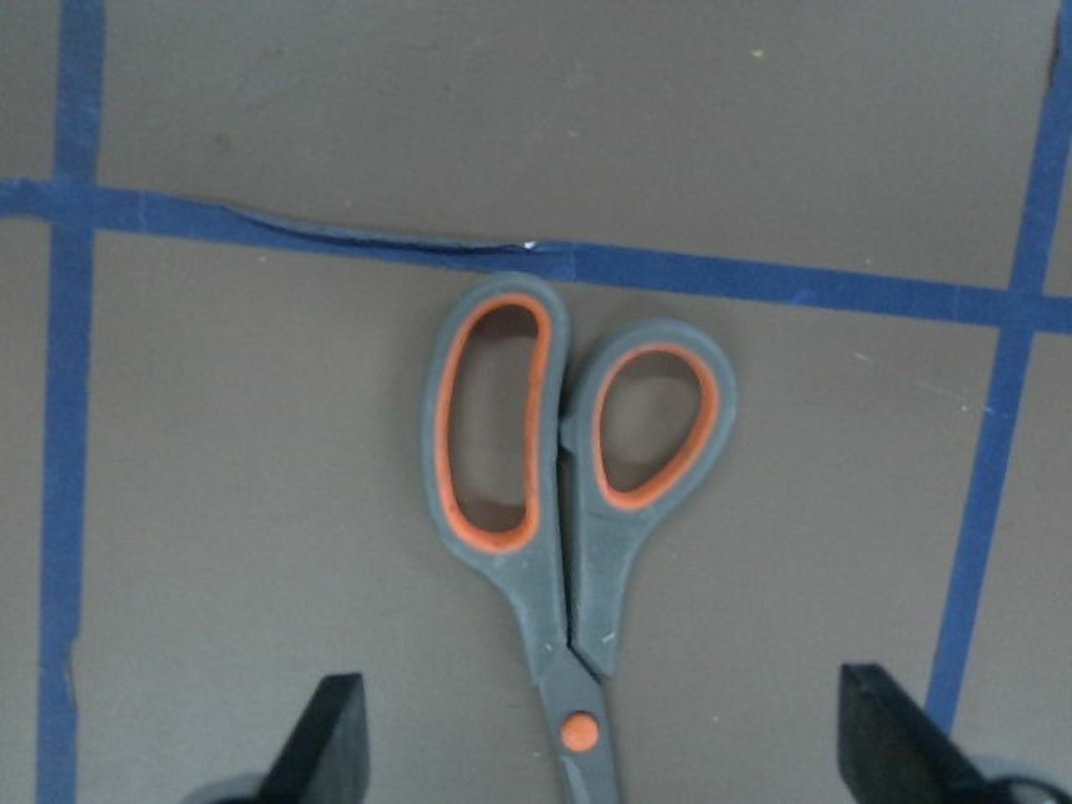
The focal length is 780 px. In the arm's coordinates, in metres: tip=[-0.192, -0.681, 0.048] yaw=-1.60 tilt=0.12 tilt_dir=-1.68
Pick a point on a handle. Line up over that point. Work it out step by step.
Handle: pixel (520, 560)
Going straight down, the gripper lands at: (569, 613)
Error right in the picture ≈ -0.012 m
Error up in the picture ≈ 0.016 m
Picture right, in the arm's axes = (cos(yaw), sin(yaw)) = (cos(-1.60), sin(-1.60)) = (-0.029, -1.000)
Picture up, in the arm's axes = (-sin(yaw), cos(yaw)) = (1.000, -0.029)
Move = error right × picture right + error up × picture up = -0.012 × (-0.029, -1.000) + 0.016 × (1.000, -0.029) = (0.016, 0.012) m
Goal = tip + move = (-0.192, -0.681) + (0.016, 0.012) = (-0.176, -0.669) m
Length of the move = √(0.016² + 0.012²) = 0.02000 m
Lined up before moving (within 0.02 m)? 0.02000 ≥ 0.02, so no
